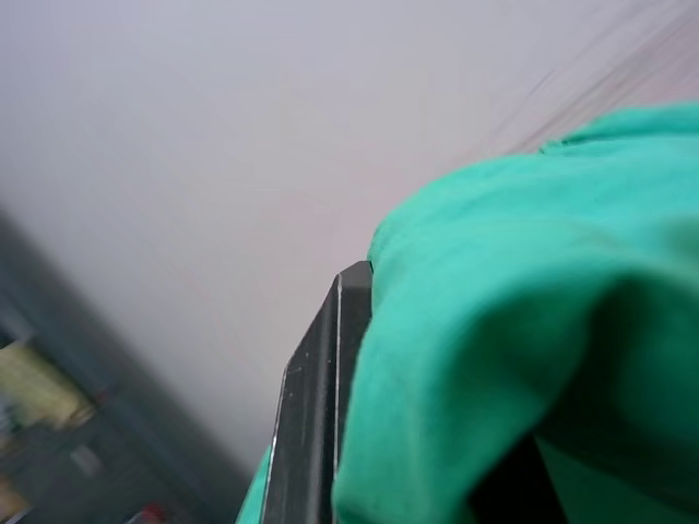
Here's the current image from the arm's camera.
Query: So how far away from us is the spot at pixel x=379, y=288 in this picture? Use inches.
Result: 3.0
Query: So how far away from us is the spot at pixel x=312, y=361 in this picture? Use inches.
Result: 2.7
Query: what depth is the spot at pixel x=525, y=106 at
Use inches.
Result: 23.7
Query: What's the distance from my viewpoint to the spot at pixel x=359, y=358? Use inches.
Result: 2.6
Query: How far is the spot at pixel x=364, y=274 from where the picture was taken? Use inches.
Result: 3.3
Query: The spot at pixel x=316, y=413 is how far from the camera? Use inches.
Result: 2.4
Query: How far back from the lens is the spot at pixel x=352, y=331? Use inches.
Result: 2.7
